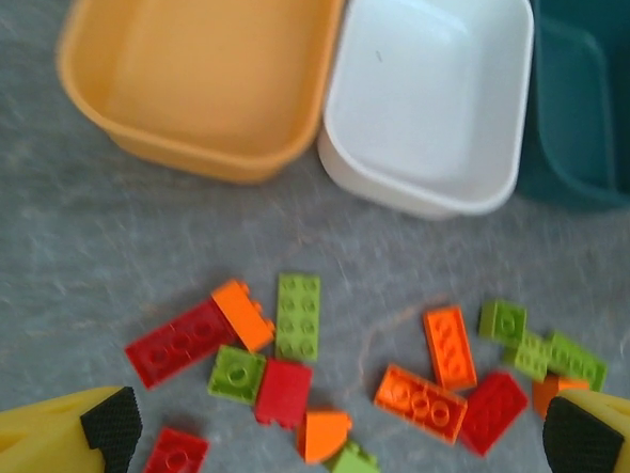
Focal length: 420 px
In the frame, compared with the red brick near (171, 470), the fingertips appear higher.
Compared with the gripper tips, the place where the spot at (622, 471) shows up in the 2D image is lower.
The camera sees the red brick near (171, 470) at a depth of 10.4 inches.
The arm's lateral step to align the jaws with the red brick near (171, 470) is 4.2 inches left.
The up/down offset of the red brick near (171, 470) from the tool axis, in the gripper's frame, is 6.6 inches down.
